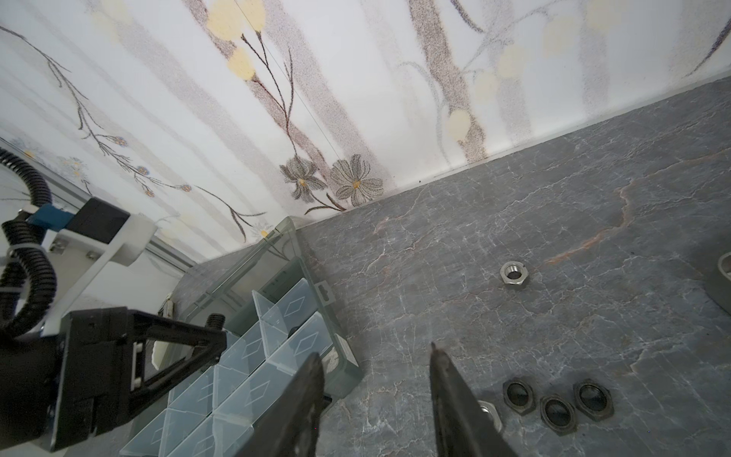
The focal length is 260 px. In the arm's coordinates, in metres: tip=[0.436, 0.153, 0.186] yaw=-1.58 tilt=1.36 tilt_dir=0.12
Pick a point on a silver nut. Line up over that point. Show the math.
Silver nut: pixel (514, 272)
Going straight down, the gripper lands at: (492, 453)
Gap right in the picture ≈ 0.069 m
Gap up in the picture ≈ 0.129 m
Picture right, in the arm's axes = (cos(yaw), sin(yaw)) = (cos(-1.58), sin(-1.58)) = (-0.009, -1.000)
Picture up, in the arm's axes = (-sin(yaw), cos(yaw)) = (1.000, -0.009)
Move = gap right · picture right + gap up · picture up = 0.069 · (-0.009, -1.000) + 0.129 · (1.000, -0.009) = (0.128, -0.070) m
Target = tip + move = (0.436, 0.153) + (0.128, -0.070) = (0.564, 0.083) m
Distance to move = √(0.128² + (-0.070)²) = 0.146 m
Lined up already (within 0.02 m)? 0.146 ≥ 0.02, so no
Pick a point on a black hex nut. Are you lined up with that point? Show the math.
Black hex nut: pixel (592, 397)
Going straight down, the gripper lands at: (492, 453)
Gap right in the picture ≈ 0.078 m
Gap up in the picture ≈ 0.021 m
Picture right, in the arm's axes = (cos(yaw), sin(yaw)) = (cos(-1.58), sin(-1.58)) = (-0.009, -1.000)
Picture up, in the arm's axes = (-sin(yaw), cos(yaw)) = (1.000, -0.009)
Move = gap right · picture right + gap up · picture up = 0.078 · (-0.009, -1.000) + 0.021 · (1.000, -0.009) = (0.020, -0.078) m
Target = tip + move = (0.436, 0.153) + (0.020, -0.078) = (0.456, 0.075) m
Distance to move = √(0.020² + (-0.078)²) = 0.081 m
Lined up (within 0.02 m)? 0.081 ≥ 0.02, so no
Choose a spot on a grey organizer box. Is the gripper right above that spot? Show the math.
Grey organizer box: pixel (219, 402)
Going straight down, the gripper lands at: (492, 453)
Gap right in the picture ≈ -0.269 m
Gap up in the picture ≈ 0.057 m
Picture right, in the arm's axes = (cos(yaw), sin(yaw)) = (cos(-1.58), sin(-1.58)) = (-0.009, -1.000)
Picture up, in the arm's axes = (-sin(yaw), cos(yaw)) = (1.000, -0.009)
Move = gap right · picture right + gap up · picture up = -0.269 · (-0.009, -1.000) + 0.057 · (1.000, -0.009) = (0.059, 0.268) m
Target = tip + move = (0.436, 0.153) + (0.059, 0.268) = (0.495, 0.421) m
Distance to move = √(0.059² + 0.268²) = 0.274 m
Lined up (within 0.02 m)? 0.274 ≥ 0.02, so no
